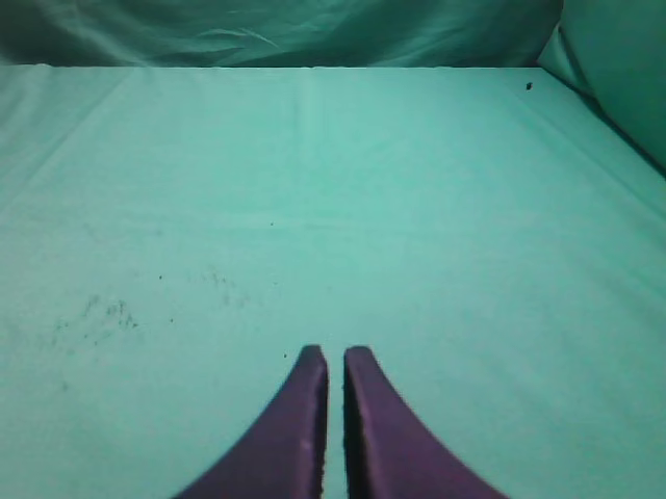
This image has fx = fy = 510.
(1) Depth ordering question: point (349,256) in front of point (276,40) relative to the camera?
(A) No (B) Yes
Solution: (B)
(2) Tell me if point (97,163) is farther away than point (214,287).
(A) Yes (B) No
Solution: (A)
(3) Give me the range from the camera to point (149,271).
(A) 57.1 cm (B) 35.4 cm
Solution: (B)
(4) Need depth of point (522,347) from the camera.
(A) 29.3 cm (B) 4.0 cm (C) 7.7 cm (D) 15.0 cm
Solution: (A)
